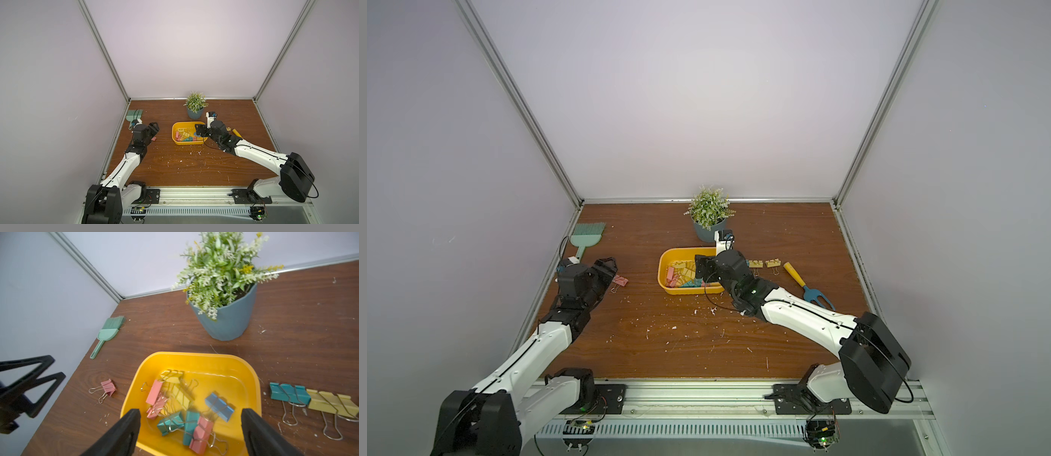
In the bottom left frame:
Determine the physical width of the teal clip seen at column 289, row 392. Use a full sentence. The teal clip seen at column 289, row 392 is approximately 2.7 cm in width.
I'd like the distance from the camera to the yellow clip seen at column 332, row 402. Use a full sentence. Relative to the camera, the yellow clip seen at column 332, row 402 sits at a depth of 18.7 cm.
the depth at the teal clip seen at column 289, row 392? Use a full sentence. Seen from the camera, the teal clip seen at column 289, row 392 lies at a depth of 21.1 cm.
